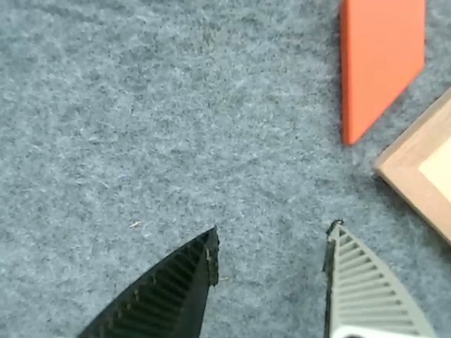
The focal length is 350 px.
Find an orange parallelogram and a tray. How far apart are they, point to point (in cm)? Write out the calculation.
Orange parallelogram: pixel (378, 54), depth ≈ 11.5 cm
Tray: pixel (424, 195), depth ≈ 12.4 cm
Difference in the image plane ≈ 5.0 cm
Depth difference = 12.4 - 11.5 = 0.9 cm
Distance = √(difference in the image plane² + depth difference²) = √(5.0² + 0.9²) = 5.1 cm
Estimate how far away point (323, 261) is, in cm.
13.9
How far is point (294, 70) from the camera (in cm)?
12.7
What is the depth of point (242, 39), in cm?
12.6
